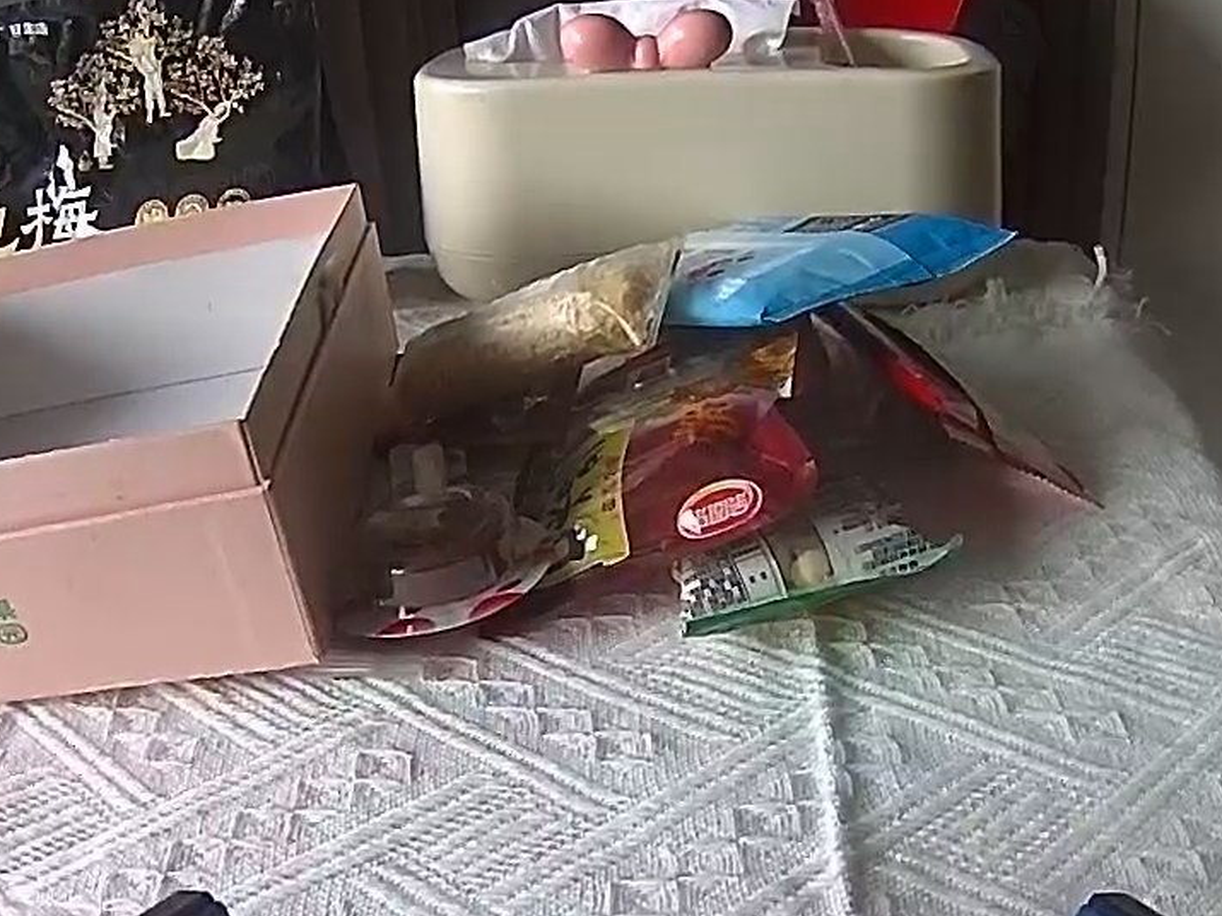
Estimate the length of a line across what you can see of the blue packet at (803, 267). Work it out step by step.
True span ≈ 10.1 cm
Opposite edges: (673, 284), (1007, 243)
Apparent span = √((1007 - 673)² + (284 - 243)²) = 337 px
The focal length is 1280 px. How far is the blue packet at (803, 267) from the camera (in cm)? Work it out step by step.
Distance from the camera = focal length × true span / apparent span = 1280 × 10.1 / 337 = 38.4 cm
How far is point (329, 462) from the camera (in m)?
0.33
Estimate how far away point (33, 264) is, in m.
0.43
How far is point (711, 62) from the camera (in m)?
0.46
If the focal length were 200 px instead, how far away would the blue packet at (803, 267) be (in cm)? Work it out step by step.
Distance from the camera = focal length × true span / apparent span = 200 × 10.1 / 337 = 6.0 cm
